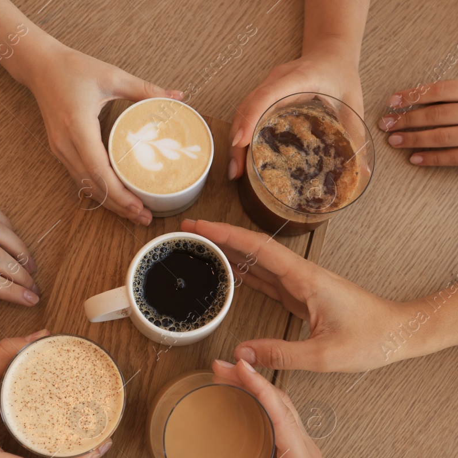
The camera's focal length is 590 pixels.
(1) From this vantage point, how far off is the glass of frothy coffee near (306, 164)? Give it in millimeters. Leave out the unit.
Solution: 445
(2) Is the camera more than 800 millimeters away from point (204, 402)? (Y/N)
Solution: N
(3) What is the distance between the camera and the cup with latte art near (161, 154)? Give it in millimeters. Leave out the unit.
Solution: 432
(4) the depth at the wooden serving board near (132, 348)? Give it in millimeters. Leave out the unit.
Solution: 452
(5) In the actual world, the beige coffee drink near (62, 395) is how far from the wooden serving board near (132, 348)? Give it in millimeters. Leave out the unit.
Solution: 65
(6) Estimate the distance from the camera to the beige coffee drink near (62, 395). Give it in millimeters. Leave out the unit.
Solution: 421
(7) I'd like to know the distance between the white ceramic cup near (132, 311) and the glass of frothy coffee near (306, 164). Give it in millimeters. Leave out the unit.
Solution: 174
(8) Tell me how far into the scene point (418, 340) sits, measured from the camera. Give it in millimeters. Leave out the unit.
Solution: 470
